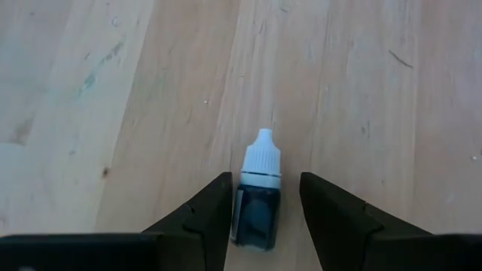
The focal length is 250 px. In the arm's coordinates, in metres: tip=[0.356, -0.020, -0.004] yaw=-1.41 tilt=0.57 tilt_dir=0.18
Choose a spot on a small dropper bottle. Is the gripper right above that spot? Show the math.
Small dropper bottle: pixel (256, 207)
Spot straight below the gripper: (265, 180)
Offset right in the image ≈ -0.005 m
Offset up in the image ≈ -0.010 m
Image right, in the arm's axes = (cos(yaw), sin(yaw)) = (cos(-1.41), sin(-1.41)) = (0.160, -0.987)
Image up, in the arm's axes = (-sin(yaw), cos(yaw)) = (0.987, 0.160)
Move = offset right · image right + offset up · image up = -0.005 · (0.160, -0.987) + (-0.010) · (0.987, 0.160) = (-0.011, 0.003) m
Goal = tip + move = (0.356, -0.020) + (-0.011, 0.003) = (0.345, -0.017) m
Distance to move = √((-0.011)² + 0.003²) = 0.011 m
Lined up (within 0.02 m)? 0.011 < 0.02, so yes
